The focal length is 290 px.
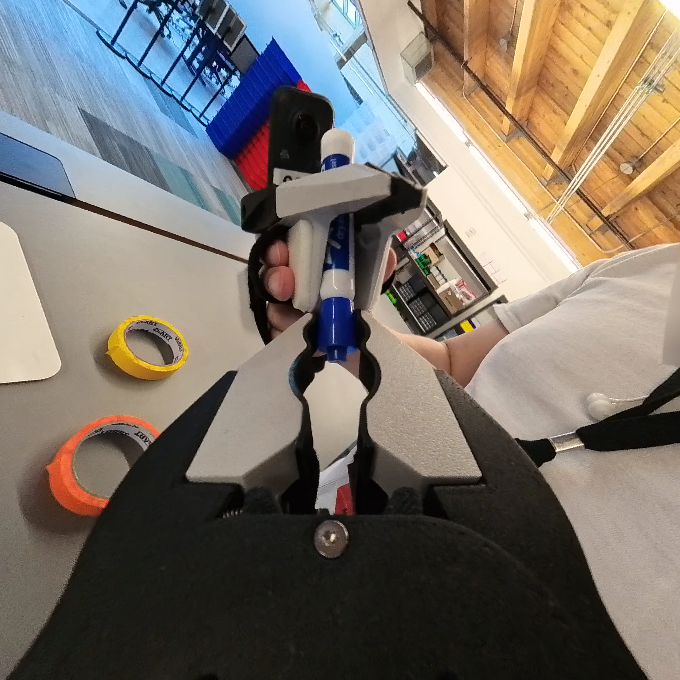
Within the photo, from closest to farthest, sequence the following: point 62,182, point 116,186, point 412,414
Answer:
point 412,414
point 62,182
point 116,186

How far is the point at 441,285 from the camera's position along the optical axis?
4.139 metres

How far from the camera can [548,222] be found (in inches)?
152.39

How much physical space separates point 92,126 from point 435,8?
16.724ft

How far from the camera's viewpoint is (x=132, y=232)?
21.09 inches

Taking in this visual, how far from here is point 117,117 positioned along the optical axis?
219.0cm

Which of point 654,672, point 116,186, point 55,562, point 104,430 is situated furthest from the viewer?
point 116,186

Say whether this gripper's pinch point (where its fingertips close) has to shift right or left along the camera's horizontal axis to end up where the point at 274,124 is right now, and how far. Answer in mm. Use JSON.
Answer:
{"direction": "left", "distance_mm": 45}

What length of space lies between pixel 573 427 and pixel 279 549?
21.4 centimetres

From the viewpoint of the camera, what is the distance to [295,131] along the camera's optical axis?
20.2cm

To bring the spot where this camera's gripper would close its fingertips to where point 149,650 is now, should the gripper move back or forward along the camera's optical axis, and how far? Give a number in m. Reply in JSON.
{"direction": "back", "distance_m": 0.114}

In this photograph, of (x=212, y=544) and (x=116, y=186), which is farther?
(x=116, y=186)

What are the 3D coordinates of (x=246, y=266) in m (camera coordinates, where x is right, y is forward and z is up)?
(-0.268, 0.816, 0.211)

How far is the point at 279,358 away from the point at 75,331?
40.5 cm

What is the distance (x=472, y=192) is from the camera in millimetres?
4543

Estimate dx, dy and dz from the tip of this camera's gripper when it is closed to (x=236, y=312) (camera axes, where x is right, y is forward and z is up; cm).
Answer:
(-23.7, 50.3, 4.9)

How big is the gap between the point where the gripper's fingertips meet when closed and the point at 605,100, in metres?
4.287

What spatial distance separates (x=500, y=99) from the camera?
4.180 metres

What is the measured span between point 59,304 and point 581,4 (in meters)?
4.366

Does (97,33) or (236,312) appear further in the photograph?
(97,33)

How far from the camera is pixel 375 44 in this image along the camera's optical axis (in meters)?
4.210

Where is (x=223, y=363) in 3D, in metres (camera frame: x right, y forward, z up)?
(-0.217, 0.532, -0.043)

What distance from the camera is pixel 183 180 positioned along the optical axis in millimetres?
2469

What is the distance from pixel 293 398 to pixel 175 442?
3.2 centimetres

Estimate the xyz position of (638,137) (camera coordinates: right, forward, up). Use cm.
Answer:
(291.7, 278.5, 197.6)

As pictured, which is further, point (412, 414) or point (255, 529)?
point (412, 414)

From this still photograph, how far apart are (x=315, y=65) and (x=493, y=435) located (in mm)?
5536
